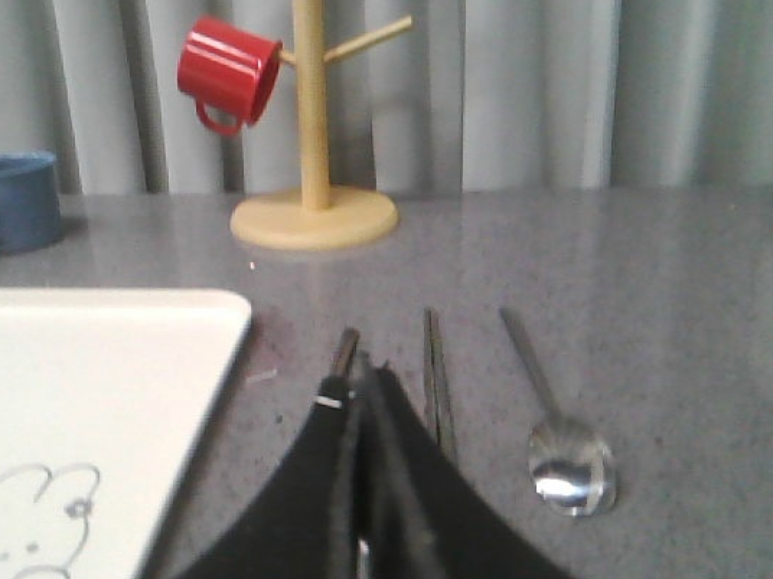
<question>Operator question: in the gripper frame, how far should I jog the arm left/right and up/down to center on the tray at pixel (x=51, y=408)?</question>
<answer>The in-plane displacement from the gripper axis to the tray at pixel (x=51, y=408) amounts to 15.6 cm to the left and 13.9 cm down.</answer>
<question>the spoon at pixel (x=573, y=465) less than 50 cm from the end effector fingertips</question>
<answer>yes</answer>
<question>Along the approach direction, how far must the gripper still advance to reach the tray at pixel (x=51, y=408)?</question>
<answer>Looks like 21.0 cm.</answer>
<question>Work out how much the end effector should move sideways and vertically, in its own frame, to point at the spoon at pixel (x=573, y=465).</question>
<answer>It's 9.3 cm to the right and 13.2 cm down in the gripper's frame.</answer>
